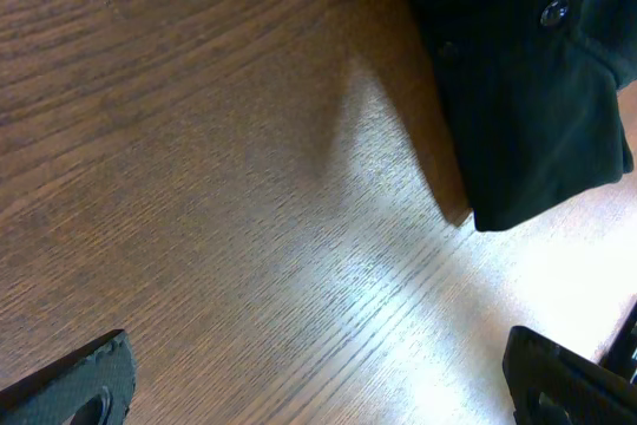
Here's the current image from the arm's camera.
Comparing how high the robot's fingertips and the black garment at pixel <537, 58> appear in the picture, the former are lower.
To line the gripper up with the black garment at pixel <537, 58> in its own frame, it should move 11 cm right and 6 cm up.
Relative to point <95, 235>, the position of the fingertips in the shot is lower.
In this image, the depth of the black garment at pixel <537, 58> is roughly 19 cm.
